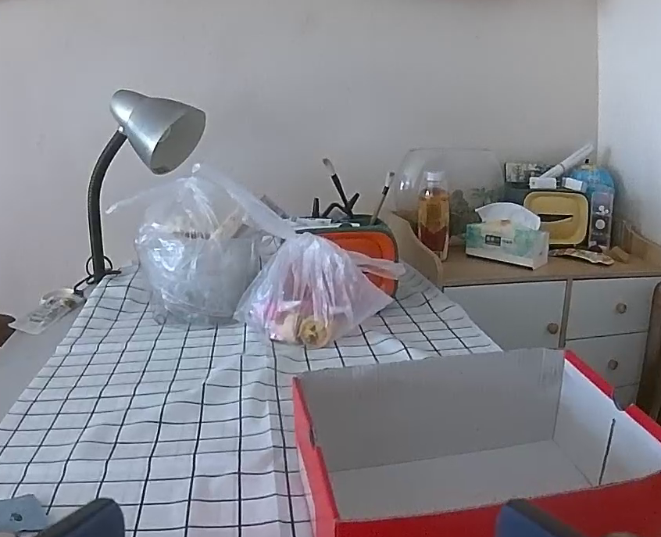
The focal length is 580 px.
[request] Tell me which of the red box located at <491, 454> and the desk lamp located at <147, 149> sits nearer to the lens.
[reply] the red box
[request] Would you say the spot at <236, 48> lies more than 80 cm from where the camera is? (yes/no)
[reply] yes
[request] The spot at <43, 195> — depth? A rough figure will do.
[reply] 119 cm
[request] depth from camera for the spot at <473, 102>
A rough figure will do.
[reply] 134 cm
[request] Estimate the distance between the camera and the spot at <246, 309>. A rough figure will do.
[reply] 90 cm
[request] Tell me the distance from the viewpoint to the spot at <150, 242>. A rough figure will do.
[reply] 93 cm
